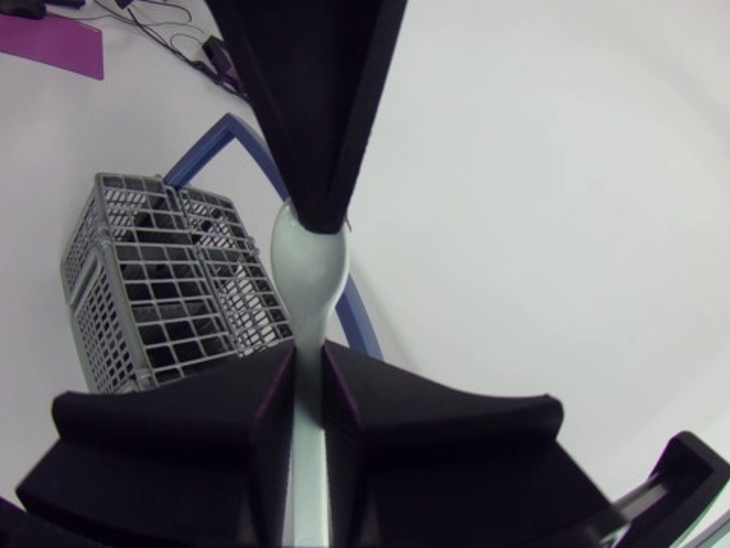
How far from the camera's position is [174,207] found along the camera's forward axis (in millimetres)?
242

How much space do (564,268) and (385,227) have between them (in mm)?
420

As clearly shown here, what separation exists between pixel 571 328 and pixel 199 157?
28.23 inches

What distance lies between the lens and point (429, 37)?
744 mm

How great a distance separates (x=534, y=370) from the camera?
66.0cm

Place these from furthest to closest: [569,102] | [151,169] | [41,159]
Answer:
[569,102] > [151,169] > [41,159]

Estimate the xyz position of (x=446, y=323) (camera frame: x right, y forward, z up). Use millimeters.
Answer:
(181, 744, -109)

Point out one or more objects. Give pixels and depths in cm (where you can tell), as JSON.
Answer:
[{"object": "spoon", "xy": [309, 282]}, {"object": "basket", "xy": [161, 289], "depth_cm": 19.7}]

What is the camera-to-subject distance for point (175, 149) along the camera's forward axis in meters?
0.48

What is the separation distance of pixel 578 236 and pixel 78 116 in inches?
35.75

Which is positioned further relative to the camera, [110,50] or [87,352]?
[110,50]

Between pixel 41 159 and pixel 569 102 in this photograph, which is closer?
pixel 41 159

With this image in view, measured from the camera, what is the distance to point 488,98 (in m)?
0.69

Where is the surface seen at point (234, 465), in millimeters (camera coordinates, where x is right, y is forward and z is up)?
(-17, 40, -27)

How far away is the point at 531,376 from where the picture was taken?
0.66 meters

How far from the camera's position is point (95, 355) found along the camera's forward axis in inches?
7.54

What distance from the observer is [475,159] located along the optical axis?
715mm

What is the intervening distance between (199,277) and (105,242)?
0.07 m
